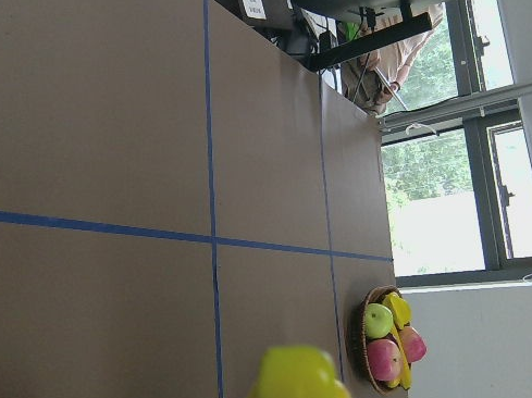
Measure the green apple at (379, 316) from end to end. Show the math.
Real size: about 7.3 cm
Opposite edges: (379, 303), (379, 337)
Size in pixels = 337 - 303 = 34 px
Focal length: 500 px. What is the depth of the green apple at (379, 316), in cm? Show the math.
Distance from the camera = focal length * real size / size in pixels = 500 * 7.3 / 34 = 107.4 cm
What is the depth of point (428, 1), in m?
1.154
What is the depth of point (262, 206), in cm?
86.1
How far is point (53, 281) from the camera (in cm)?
50.7
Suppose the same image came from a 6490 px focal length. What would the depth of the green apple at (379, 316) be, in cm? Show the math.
Distance from the camera = focal length * real size / size in pixels = 6490 * 7.3 / 34 = 1393.4 cm
